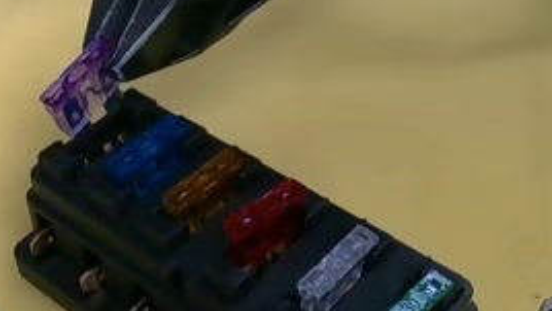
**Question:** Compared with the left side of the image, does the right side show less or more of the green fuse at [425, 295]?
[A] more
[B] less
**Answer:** [A] more

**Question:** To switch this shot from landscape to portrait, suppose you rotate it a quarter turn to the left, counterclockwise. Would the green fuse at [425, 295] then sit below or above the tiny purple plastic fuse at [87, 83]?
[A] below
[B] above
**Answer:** [B] above

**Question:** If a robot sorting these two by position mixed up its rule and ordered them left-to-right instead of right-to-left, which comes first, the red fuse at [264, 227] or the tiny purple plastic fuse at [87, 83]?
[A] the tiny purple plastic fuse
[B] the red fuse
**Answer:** [A] the tiny purple plastic fuse

